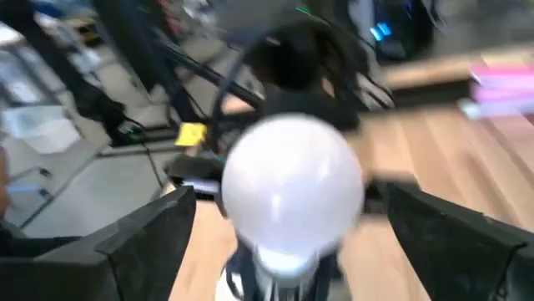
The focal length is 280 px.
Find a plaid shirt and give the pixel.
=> I don't see the plaid shirt anywhere in the frame.
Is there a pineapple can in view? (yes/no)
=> No.
